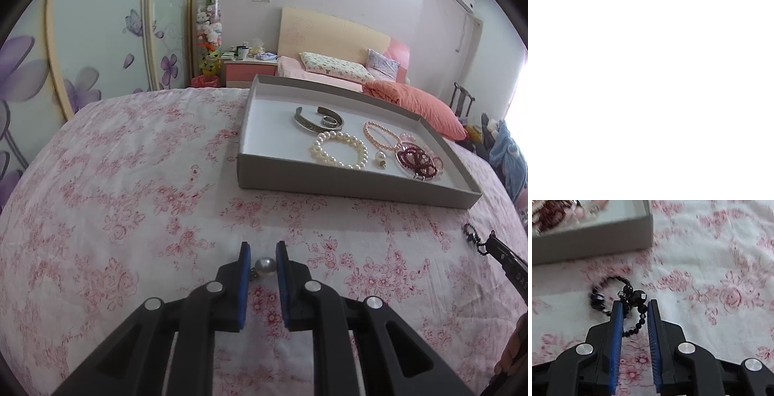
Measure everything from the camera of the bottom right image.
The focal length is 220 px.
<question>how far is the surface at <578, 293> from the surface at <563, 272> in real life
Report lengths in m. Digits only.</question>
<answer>0.027</answer>
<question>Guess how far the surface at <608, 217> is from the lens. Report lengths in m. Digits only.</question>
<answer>0.204</answer>
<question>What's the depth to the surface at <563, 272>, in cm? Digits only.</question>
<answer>17.0</answer>
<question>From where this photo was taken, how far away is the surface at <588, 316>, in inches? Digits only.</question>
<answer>5.9</answer>
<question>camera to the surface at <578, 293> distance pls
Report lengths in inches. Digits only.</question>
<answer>6.3</answer>
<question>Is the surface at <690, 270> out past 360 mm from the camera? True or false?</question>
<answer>False</answer>
